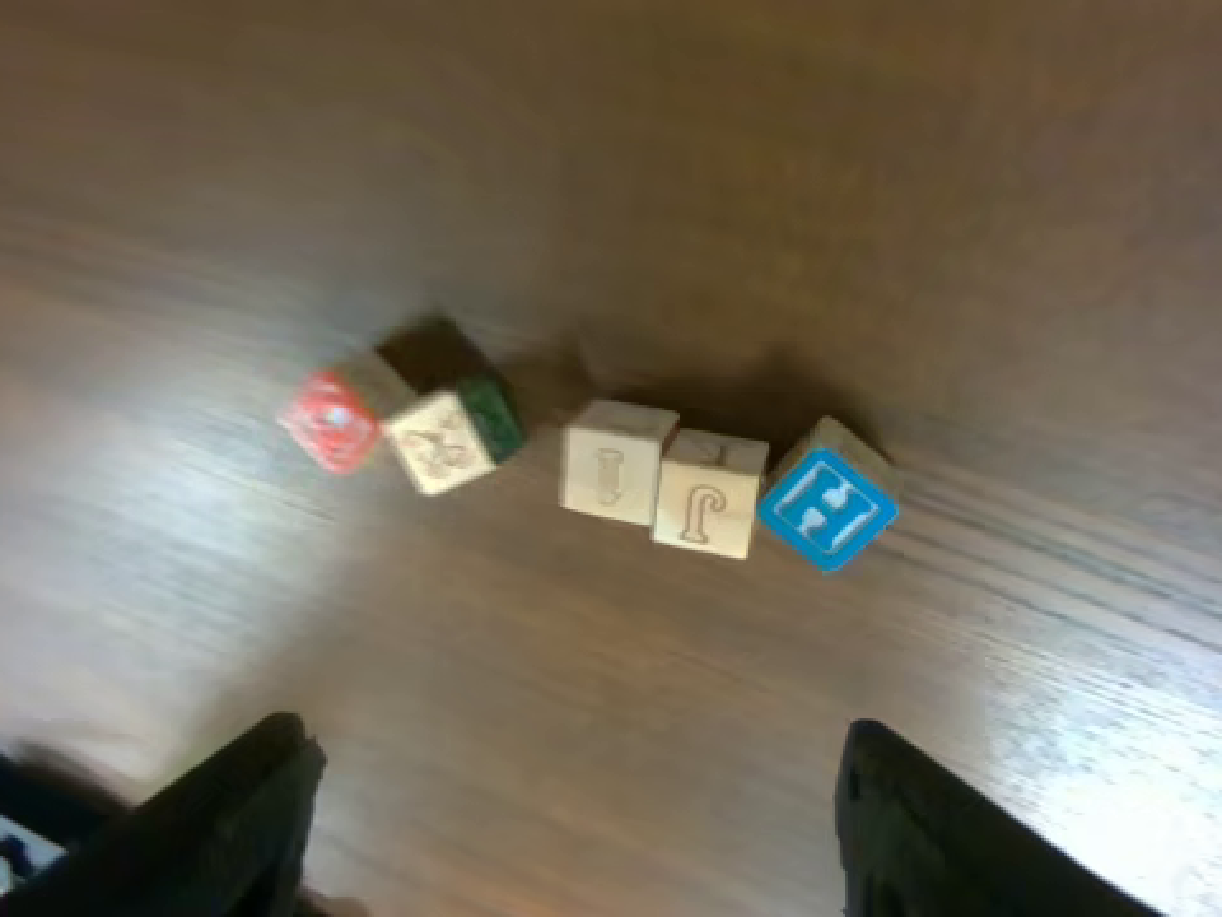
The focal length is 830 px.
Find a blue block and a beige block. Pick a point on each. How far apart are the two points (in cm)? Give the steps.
Blue block: pixel (823, 508), depth ≈ 23.6 cm
Beige block: pixel (619, 431), depth ≈ 25.4 cm
Difference in the image plane ≈ 6.1 cm
Depth difference = 25.4 - 23.6 = 1.8 cm
Total distance = √(difference in the image plane² + depth difference²) = √(6.1² + 1.8²) = 6.4 cm
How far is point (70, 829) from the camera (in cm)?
46.7
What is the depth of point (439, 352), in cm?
29.5
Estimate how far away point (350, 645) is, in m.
0.363
